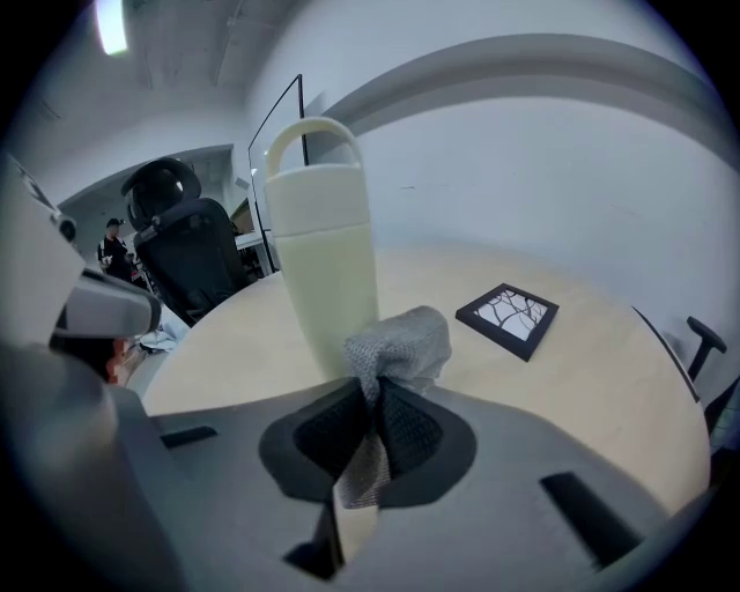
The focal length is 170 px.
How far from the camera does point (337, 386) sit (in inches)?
3.33

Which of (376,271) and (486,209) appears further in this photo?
(486,209)

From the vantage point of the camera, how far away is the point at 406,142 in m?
0.652

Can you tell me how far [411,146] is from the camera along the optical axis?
25.50 inches

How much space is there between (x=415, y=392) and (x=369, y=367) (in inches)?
1.08

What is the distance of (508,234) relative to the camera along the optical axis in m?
0.538

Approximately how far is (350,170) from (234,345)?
0.291 m

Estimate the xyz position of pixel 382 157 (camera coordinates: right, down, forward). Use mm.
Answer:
(62, -691, 772)

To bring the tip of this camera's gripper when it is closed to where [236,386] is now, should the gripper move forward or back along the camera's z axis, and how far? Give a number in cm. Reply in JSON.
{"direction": "forward", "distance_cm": 5.2}

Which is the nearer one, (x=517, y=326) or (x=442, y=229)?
(x=517, y=326)

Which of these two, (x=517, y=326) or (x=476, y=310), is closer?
(x=517, y=326)

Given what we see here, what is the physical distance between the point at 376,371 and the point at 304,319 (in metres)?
0.060

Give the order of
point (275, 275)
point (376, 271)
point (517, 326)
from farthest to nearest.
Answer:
1. point (275, 275)
2. point (376, 271)
3. point (517, 326)

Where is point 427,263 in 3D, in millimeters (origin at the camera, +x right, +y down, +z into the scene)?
(159, -77, 467)

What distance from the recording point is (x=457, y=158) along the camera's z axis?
0.548m

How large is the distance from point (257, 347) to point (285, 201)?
0.754 feet

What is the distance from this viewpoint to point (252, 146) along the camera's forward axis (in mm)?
1207

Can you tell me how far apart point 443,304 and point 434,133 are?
2.460ft

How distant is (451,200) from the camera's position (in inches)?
25.38

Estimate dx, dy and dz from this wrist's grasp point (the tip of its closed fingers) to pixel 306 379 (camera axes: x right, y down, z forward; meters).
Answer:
(-0.062, 0.045, 0.065)

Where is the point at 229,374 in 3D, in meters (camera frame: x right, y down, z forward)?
(-0.181, 0.108, 0.175)

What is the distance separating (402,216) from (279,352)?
32.97 inches

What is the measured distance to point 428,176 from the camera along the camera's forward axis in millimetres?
665

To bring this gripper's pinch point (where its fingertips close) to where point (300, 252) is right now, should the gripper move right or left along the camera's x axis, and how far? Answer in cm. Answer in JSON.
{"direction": "left", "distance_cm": 2.7}

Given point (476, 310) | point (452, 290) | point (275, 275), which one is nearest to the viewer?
point (476, 310)

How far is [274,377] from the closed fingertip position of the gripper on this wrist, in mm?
133

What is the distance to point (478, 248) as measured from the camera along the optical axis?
22.54 inches
